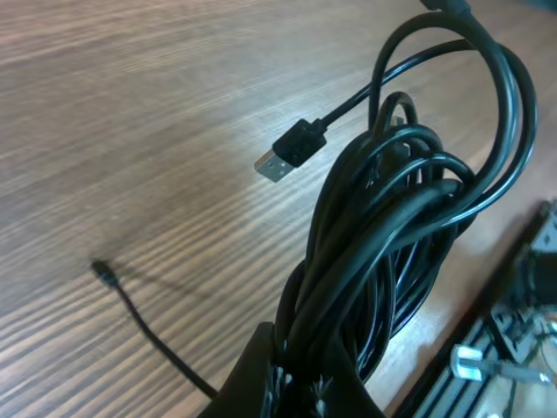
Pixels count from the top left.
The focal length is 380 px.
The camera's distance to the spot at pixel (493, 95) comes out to 47.5 centimetres.
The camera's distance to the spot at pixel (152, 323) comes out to 22.9 centimetres.
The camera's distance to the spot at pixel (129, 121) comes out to 24.2 centimetres.
